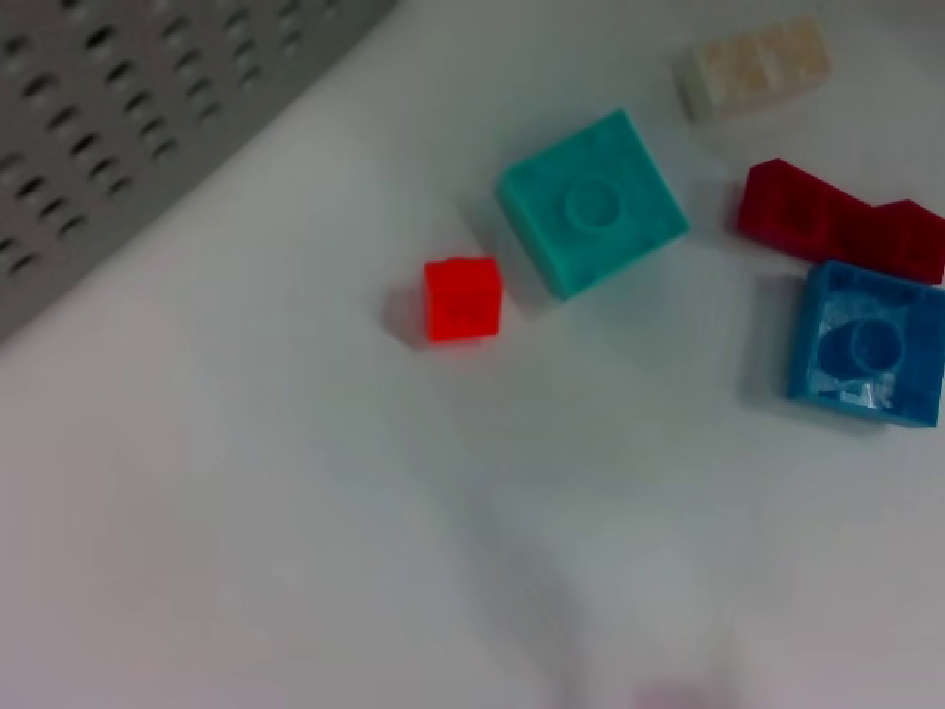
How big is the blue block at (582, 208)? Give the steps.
Actual size ≈ 3.4 cm
Edges: (523, 242), (654, 168)
Apparent size = √((654 − 523)² + (242 − 168)²) = 150 px
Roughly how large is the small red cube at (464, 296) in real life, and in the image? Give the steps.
Actual size ≈ 1.8 cm
Edges: (464, 259), (464, 338)
Apparent size = 338 − 259 = 79 px
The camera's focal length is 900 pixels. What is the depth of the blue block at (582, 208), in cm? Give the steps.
Depth = focal length × actual size / apparent size = 900 × 3.4 / 150 = 20.4 cm
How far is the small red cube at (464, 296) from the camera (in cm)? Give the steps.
Depth = focal length × actual size / apparent size = 900 × 1.8 / 79 = 20.5 cm
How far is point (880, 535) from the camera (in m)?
0.210
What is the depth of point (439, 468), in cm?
19.9
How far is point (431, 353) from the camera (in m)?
0.201
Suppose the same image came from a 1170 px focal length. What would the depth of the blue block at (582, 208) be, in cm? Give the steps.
Depth = focal length × actual size / apparent size = 1170 × 3.4 / 150 = 26.5 cm
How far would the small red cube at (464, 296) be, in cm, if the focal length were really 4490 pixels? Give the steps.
Depth = focal length × actual size / apparent size = 4490 × 1.8 / 79 = 102.3 cm
